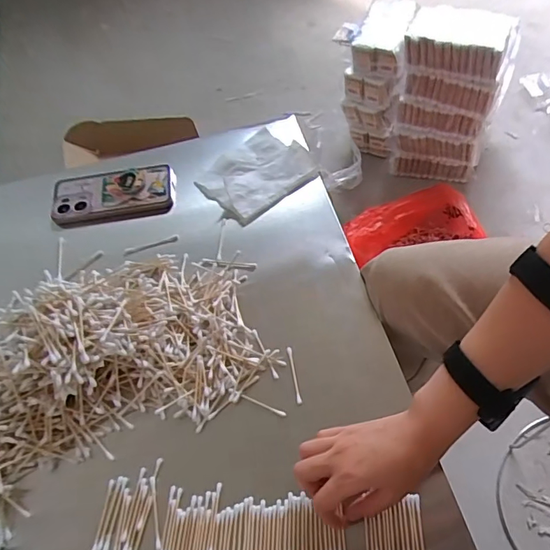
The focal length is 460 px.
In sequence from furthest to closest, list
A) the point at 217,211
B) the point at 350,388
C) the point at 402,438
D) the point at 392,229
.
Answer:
the point at 392,229 > the point at 217,211 > the point at 350,388 > the point at 402,438

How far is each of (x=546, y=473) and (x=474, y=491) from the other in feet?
0.477

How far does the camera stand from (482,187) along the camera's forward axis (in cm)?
117.3

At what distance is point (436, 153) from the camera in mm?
1158

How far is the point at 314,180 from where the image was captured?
0.688 metres

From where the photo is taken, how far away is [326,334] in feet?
1.844

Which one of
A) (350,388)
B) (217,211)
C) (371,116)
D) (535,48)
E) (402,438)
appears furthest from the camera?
(535,48)

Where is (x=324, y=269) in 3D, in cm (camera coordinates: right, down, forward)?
(6.7, -0.5, 61.1)

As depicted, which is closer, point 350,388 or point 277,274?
point 350,388

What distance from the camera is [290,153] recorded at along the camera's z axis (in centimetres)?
71.2

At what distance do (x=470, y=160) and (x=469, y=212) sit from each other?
174mm

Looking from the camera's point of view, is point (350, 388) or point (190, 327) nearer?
point (350, 388)

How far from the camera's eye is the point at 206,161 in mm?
746

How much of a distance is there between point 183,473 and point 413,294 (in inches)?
12.25

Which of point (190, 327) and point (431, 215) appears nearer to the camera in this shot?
point (190, 327)

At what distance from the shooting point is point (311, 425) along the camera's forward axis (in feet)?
1.614

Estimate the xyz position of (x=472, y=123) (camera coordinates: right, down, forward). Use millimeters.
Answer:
(446, -339, 1036)

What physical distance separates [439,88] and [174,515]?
0.970m

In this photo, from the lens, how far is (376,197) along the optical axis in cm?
126.9

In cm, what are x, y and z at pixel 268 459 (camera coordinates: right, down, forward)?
(-0.7, 19.5, 47.9)

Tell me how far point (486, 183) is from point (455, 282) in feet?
2.681

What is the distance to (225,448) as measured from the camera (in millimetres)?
492

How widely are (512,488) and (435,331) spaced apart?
537 mm
